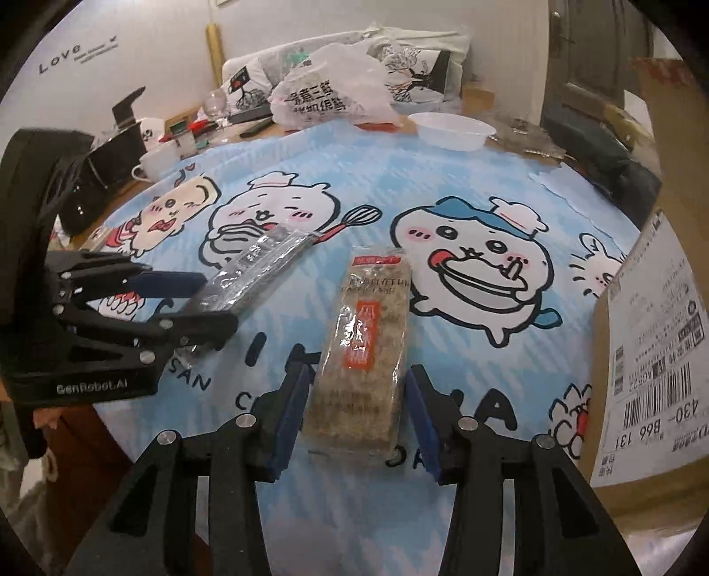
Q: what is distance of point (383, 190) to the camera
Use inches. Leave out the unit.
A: 10.2
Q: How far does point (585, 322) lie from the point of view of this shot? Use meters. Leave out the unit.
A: 0.142
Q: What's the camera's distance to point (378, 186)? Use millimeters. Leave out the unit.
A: 265
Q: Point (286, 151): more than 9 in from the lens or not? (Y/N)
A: Y.
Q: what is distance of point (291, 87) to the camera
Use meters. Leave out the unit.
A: 0.354
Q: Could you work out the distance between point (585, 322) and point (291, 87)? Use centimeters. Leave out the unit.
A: 51.8
